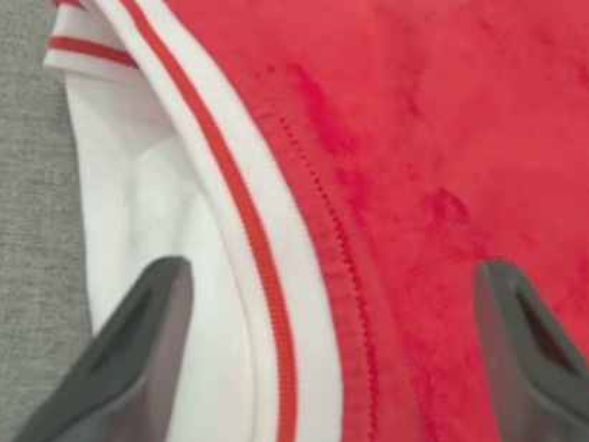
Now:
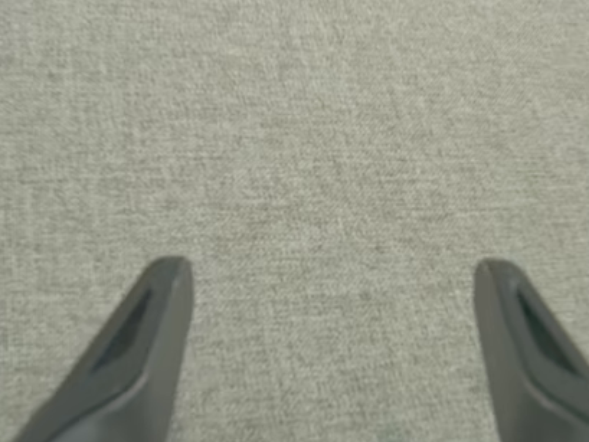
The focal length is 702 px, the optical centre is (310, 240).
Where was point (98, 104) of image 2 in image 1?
hidden
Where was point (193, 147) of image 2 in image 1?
hidden
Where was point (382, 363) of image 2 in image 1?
hidden
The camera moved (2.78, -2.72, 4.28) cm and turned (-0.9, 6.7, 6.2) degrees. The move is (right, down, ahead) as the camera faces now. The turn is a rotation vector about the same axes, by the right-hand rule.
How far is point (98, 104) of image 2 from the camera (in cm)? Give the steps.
Match in image 1: hidden, so can't triangulate
Depth ≈ 15.3 cm
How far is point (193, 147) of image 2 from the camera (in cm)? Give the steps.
Match in image 1: hidden, so can't triangulate
Depth ≈ 15.4 cm
